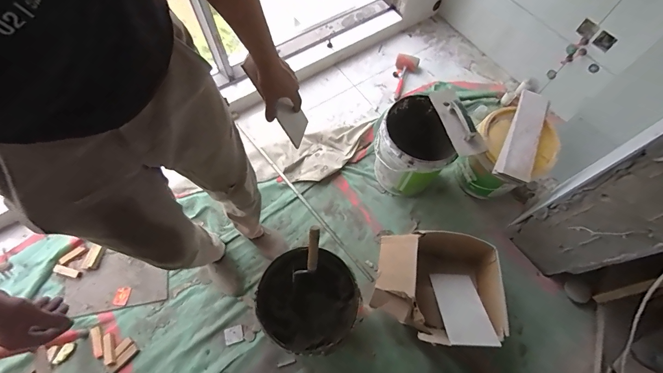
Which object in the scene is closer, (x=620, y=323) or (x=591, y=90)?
(x=620, y=323)

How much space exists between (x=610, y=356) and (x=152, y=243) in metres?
1.61

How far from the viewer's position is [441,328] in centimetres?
120.6

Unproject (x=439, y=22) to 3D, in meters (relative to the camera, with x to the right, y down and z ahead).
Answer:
(0.675, -1.027, 2.009)

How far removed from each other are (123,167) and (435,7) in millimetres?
2017

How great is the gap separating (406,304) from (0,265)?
1.68 m

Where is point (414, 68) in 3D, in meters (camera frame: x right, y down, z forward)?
(0.467, -0.664, 1.806)

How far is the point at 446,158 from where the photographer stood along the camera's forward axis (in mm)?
1160

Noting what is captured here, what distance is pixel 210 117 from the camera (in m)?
0.66

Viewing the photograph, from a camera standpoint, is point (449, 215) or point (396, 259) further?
point (449, 215)

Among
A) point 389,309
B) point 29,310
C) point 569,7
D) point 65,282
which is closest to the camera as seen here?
point 29,310

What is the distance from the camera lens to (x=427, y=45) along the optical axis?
6.412 feet

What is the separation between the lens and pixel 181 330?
1228mm

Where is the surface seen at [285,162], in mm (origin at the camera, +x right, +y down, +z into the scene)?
(-222, -117, 1554)

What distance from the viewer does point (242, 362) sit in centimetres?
119.7

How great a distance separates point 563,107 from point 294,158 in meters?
1.41

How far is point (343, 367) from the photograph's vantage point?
3.880ft

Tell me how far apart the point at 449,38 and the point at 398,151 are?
1234 millimetres

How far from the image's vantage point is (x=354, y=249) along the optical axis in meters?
1.38

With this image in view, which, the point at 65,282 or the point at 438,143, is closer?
the point at 438,143

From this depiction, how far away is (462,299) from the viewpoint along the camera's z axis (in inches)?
46.55

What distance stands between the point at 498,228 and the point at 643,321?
63.8 centimetres

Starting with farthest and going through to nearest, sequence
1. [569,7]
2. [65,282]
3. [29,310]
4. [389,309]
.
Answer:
[569,7], [65,282], [389,309], [29,310]
